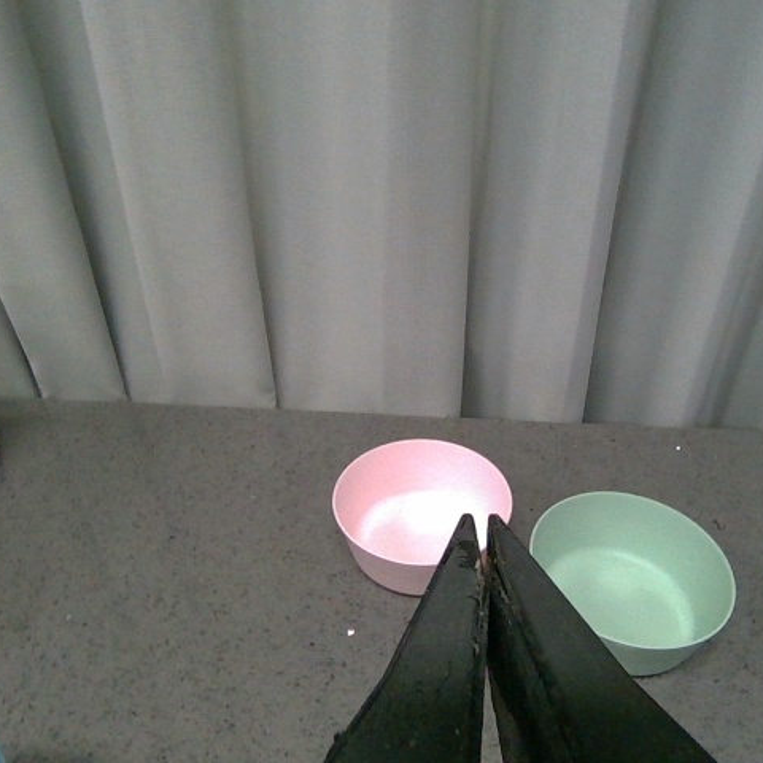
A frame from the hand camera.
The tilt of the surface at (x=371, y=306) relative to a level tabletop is 87°.
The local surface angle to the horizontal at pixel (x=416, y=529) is 4°.
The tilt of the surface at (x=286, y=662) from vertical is 90°.
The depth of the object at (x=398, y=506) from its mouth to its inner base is 4.5 cm.
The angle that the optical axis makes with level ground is 32°.
